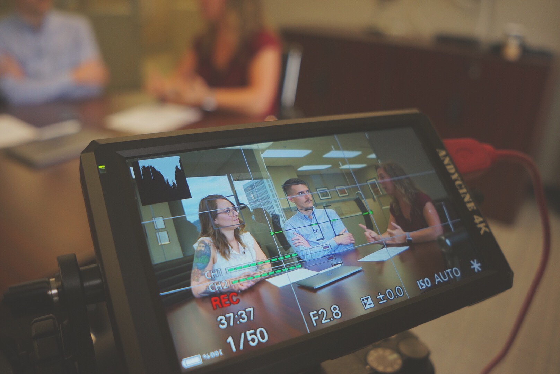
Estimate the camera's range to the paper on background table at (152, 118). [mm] Roughly 1686 mm.
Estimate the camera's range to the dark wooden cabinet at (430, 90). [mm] Roughly 2290 mm.
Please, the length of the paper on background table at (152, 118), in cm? I'd guess 28.0 cm.
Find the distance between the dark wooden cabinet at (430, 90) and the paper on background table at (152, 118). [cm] Best guess: 115.8 cm.
